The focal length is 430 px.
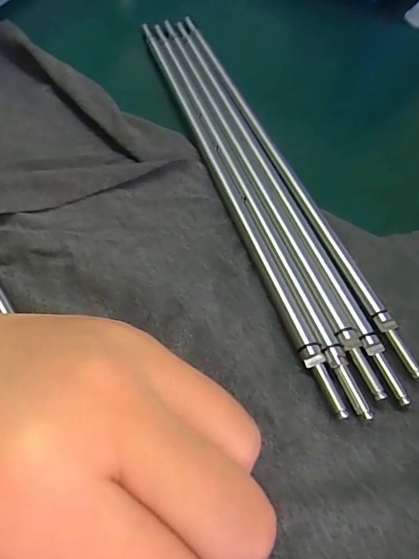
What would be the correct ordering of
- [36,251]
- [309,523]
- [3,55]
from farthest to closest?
[3,55] > [36,251] > [309,523]

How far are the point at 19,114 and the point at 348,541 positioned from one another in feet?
0.802

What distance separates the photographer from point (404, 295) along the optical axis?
0.180m

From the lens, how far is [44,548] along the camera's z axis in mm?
72

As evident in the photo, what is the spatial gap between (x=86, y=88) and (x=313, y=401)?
19.4 centimetres

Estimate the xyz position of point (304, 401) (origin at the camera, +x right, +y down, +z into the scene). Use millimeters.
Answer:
(33, 42, 148)

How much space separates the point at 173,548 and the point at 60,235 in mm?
132

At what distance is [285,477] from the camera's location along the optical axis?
0.135 m

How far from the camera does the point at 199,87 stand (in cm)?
24.4

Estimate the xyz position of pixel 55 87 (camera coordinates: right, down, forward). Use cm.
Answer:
(-8.3, -10.3, 23.2)

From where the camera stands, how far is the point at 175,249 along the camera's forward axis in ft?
0.613

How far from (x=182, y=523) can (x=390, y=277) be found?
0.138 metres

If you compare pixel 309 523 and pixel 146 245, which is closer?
pixel 309 523

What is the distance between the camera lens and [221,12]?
434 mm

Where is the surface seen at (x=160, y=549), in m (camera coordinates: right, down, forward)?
(-0.009, 0.051, 0.082)

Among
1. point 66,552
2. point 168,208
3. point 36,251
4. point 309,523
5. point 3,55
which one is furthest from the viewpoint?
point 3,55

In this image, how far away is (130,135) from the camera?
21.6 centimetres

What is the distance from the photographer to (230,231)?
195mm

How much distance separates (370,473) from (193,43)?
10.24 inches

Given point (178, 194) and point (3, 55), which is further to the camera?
point (3, 55)

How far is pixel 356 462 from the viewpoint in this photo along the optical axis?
0.141 meters

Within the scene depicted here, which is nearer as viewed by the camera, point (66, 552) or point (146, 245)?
point (66, 552)

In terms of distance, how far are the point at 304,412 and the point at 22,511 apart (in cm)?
9.7
